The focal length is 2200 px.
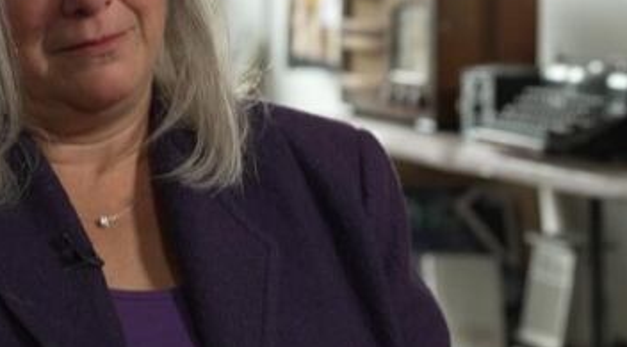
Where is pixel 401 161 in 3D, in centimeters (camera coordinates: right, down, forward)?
(17, -2, 413)

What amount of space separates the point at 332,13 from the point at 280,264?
2614 mm

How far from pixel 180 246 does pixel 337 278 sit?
6.4 inches

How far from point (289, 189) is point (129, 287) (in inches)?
8.1

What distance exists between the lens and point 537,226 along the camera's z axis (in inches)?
165

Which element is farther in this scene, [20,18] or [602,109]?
[602,109]

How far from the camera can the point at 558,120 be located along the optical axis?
11.6 feet

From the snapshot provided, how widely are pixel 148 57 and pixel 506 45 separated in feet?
5.68

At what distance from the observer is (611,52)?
12.7 ft

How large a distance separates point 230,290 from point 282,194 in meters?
0.16

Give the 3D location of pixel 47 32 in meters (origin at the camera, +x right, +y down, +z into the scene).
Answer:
(-0.27, -0.14, 2.23)

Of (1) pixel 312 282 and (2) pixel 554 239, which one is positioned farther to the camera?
(2) pixel 554 239

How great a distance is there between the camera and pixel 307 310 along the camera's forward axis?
2.20 metres

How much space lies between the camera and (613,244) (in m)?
3.94

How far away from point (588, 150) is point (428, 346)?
1.30 m

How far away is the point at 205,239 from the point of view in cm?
219

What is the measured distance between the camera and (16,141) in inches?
87.2

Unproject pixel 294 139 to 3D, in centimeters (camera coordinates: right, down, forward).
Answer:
(-2, -4, 232)

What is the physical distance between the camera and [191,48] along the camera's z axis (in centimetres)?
233

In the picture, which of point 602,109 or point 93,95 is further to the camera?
point 602,109

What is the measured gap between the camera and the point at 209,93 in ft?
7.56
